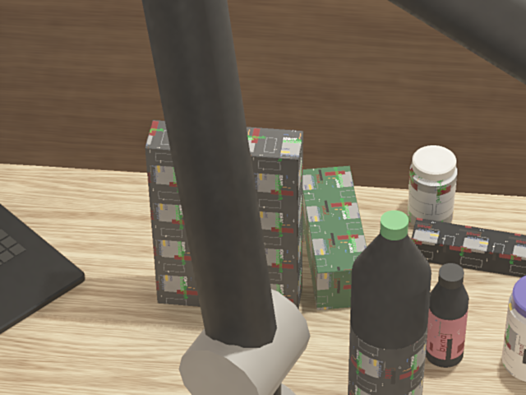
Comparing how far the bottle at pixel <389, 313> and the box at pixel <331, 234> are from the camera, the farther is the box.
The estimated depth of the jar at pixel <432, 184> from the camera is 217 cm.
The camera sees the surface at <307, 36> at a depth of 251 cm.
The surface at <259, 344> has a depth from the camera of 183 cm.
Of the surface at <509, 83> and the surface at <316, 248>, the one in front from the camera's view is the surface at <316, 248>.
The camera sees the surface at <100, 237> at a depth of 223 cm.
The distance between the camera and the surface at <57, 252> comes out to 220 cm.
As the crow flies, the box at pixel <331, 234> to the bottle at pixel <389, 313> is 32 cm.
